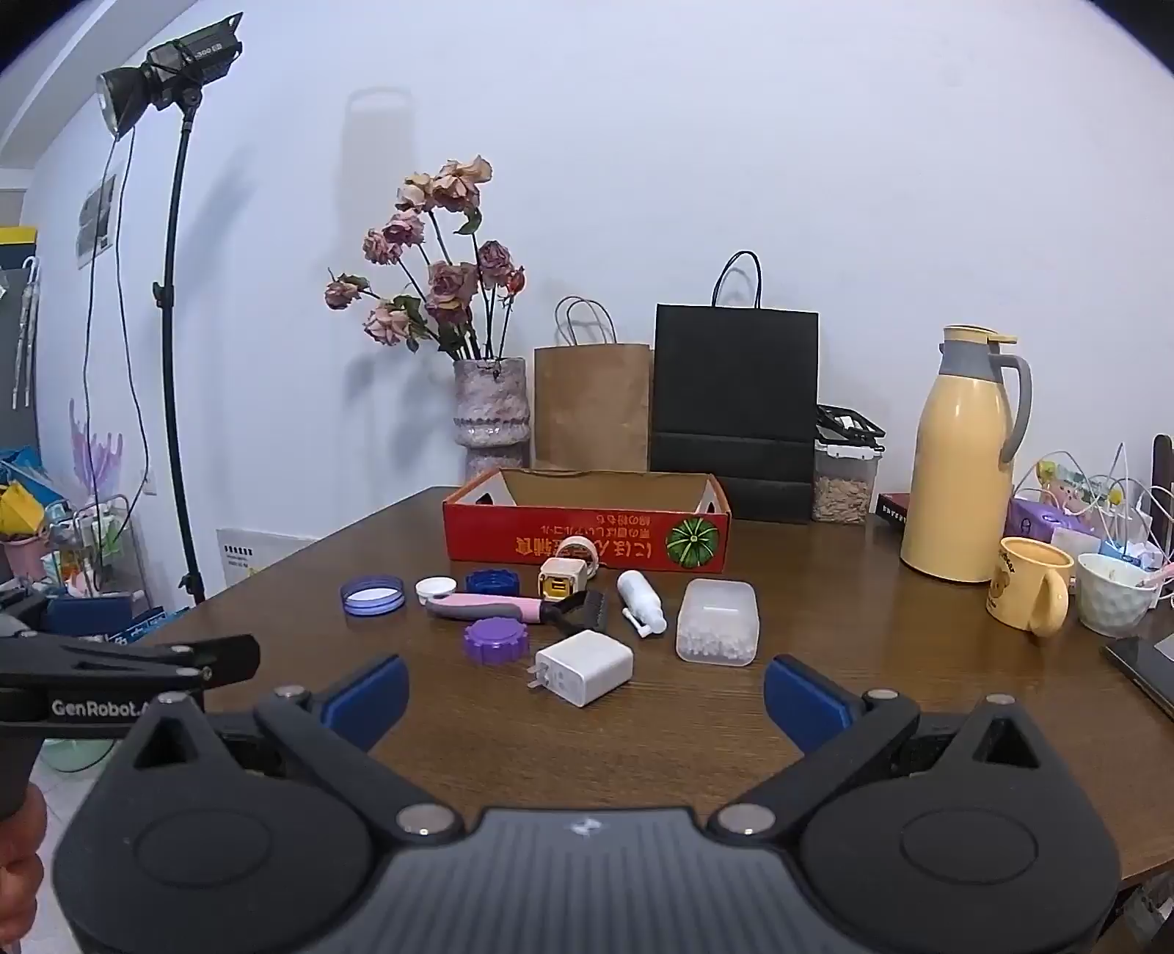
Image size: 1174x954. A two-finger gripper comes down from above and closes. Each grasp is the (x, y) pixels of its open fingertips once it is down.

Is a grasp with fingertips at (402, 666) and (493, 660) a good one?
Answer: No

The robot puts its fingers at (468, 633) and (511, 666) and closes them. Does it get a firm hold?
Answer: Yes

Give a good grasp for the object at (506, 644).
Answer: [[453, 649], [541, 643]]

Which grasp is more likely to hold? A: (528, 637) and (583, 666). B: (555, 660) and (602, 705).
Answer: B

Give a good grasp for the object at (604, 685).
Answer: [[520, 674], [630, 696]]

